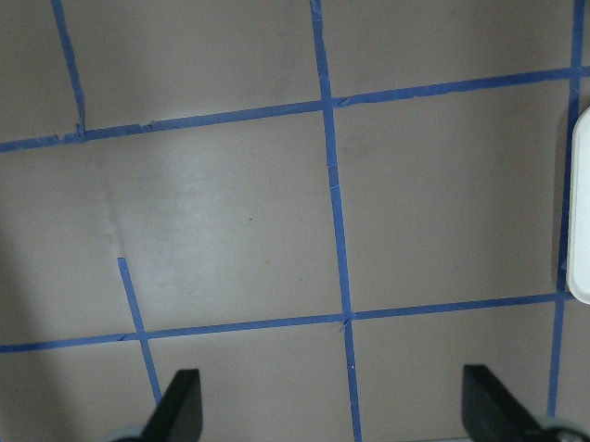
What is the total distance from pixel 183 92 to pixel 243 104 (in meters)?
0.060

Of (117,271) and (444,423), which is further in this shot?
(444,423)

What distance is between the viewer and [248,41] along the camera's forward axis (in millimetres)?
411

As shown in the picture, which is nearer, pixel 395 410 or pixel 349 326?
pixel 349 326

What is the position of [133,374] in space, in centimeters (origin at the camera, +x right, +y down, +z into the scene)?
(-20.1, 19.1, 53.6)

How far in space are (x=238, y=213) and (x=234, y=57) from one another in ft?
0.515

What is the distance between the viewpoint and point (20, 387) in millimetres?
550

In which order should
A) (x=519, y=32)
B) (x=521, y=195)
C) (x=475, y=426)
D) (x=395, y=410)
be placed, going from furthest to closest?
(x=395, y=410), (x=521, y=195), (x=519, y=32), (x=475, y=426)

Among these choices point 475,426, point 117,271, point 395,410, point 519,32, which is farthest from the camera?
point 395,410

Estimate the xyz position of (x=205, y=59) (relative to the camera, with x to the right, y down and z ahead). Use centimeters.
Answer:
(-8.6, -15.6, 41.7)

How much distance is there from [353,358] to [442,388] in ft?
0.384

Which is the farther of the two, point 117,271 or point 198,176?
point 117,271

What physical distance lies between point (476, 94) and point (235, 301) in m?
0.336

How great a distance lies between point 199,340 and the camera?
0.516 meters

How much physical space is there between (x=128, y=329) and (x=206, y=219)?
0.174 meters

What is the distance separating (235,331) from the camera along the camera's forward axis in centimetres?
51.0

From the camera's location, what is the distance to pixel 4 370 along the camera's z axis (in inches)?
21.37

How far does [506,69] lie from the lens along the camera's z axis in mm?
408

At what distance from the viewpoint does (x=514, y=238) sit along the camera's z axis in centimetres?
46.0

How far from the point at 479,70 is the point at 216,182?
11.05 inches

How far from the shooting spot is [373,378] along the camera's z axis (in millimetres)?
523

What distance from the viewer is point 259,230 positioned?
1.541ft

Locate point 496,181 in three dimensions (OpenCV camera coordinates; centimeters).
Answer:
(20.7, -4.1, 44.2)
